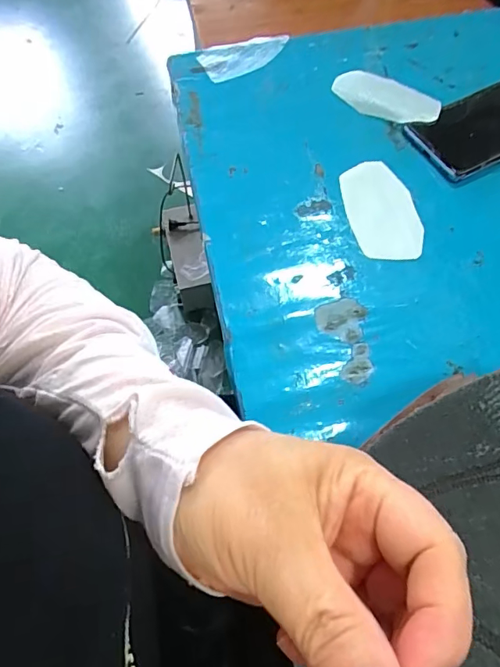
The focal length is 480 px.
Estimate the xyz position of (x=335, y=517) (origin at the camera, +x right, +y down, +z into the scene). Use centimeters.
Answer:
(2.8, 5.9, 15.6)

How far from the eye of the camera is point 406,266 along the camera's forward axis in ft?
1.188

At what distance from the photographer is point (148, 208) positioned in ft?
4.363

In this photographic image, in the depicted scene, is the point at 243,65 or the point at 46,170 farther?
the point at 46,170

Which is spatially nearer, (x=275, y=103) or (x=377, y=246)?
(x=377, y=246)

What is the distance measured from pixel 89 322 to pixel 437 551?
0.185 m

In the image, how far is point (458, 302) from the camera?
0.347 meters

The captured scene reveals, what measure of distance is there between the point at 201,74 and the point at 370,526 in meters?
0.439

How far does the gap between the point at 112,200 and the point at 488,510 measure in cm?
136.6

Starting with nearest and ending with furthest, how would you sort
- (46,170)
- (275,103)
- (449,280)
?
1. (449,280)
2. (275,103)
3. (46,170)

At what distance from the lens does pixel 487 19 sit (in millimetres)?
518

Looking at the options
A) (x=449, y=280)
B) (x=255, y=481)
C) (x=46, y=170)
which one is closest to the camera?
(x=255, y=481)

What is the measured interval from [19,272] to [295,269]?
186mm

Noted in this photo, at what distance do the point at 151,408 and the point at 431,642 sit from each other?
0.118 metres

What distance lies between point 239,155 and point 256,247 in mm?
94

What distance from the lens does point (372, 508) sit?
6.17 inches

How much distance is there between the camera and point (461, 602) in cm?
13.4

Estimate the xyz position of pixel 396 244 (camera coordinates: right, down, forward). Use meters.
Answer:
(0.112, -0.068, 0.368)

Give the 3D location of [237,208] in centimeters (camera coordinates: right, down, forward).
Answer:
(-1.0, -10.0, 38.5)

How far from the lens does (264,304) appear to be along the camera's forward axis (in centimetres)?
34.9

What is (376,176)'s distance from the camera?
1.315ft

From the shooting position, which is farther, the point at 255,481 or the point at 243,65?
the point at 243,65

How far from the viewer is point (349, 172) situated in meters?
0.403
